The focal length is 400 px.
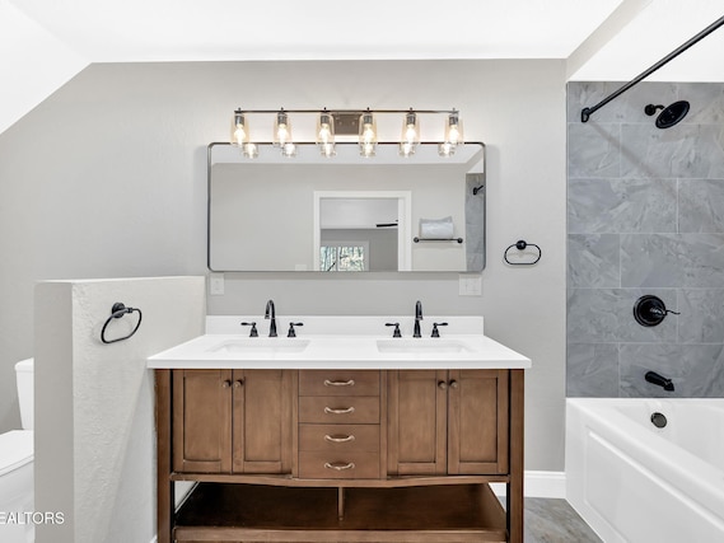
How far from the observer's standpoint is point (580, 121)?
223 cm

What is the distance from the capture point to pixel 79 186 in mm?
2269

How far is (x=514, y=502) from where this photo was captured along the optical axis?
1669 millimetres

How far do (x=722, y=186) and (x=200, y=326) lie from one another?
2.96 meters

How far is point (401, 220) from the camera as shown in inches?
87.2

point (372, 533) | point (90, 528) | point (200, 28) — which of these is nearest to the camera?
point (90, 528)

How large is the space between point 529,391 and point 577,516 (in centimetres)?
63

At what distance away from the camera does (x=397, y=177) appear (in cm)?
222

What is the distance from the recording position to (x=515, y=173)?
2255 mm

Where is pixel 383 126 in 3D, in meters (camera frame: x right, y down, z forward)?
(0.12, -0.82, 2.26)

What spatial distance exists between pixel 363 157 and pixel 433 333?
104 centimetres

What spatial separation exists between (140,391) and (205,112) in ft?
5.04

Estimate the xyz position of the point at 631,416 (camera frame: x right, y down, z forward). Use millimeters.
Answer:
(1395, 751, 2095)

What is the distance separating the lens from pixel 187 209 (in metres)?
2.27

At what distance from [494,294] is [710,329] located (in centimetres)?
118

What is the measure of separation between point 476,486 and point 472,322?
0.82 m

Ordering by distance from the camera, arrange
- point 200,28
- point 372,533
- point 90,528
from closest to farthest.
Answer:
point 90,528 → point 372,533 → point 200,28

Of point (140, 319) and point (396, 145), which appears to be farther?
point (396, 145)

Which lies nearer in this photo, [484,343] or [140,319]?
[140,319]

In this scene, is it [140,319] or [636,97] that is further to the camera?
[636,97]

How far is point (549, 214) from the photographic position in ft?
7.38

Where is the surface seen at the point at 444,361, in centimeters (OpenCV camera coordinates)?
(34, 37, 164)

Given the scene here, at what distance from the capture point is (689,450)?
2.08 m
